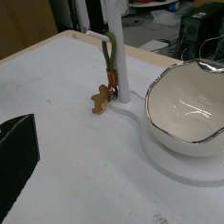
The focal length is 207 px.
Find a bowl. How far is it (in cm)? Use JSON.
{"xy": [195, 107], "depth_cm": 31.4}
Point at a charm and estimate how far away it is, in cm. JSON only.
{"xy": [100, 103], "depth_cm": 38.9}
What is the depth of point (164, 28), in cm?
234.3
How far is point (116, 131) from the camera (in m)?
0.361
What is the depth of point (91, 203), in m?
0.272
